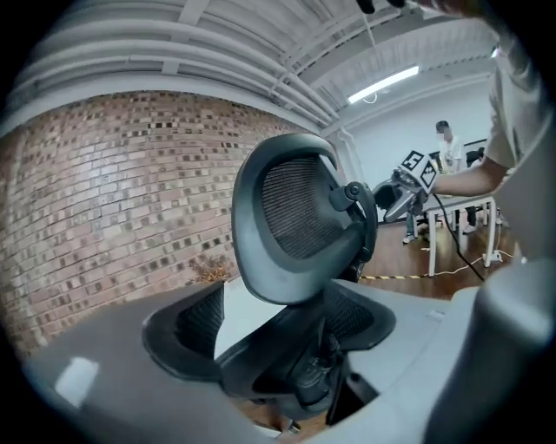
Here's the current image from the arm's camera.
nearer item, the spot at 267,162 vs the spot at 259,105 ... The spot at 267,162.
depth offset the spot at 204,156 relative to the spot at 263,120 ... -0.50 m.
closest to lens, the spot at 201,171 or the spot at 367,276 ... The spot at 201,171.
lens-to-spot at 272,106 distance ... 1.45 m.
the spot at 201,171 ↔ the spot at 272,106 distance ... 1.45 m.
